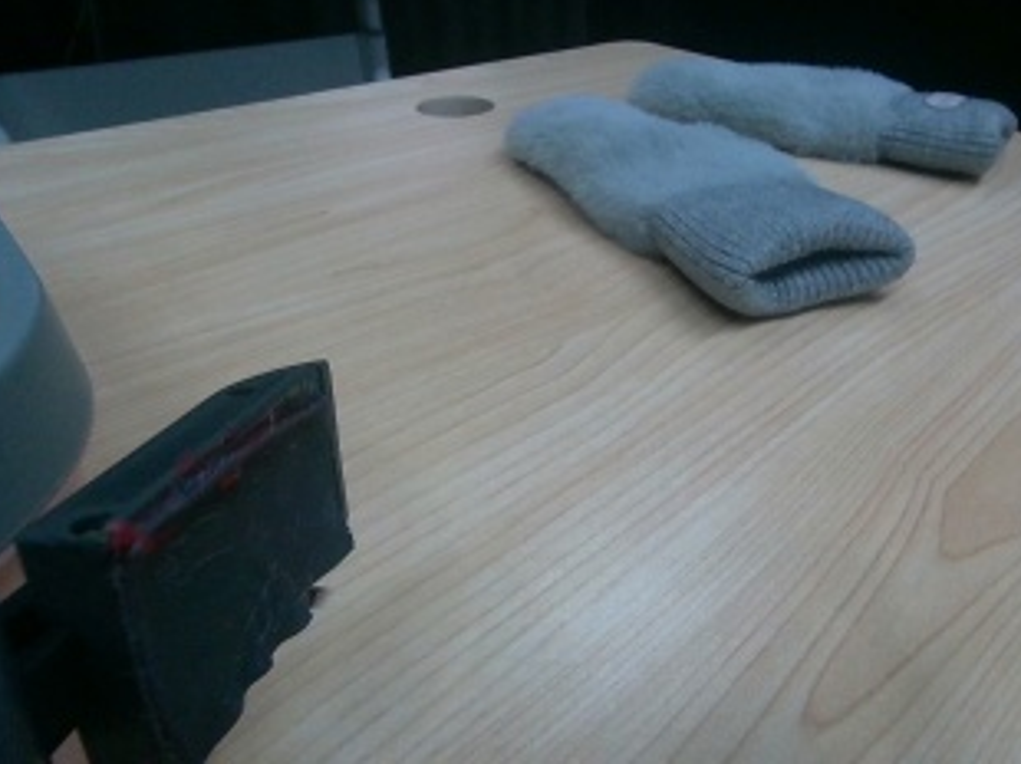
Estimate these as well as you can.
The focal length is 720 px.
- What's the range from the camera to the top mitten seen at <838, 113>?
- Roughly 39.3 centimetres.
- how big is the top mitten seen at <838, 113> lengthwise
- Looks like 21.2 centimetres.
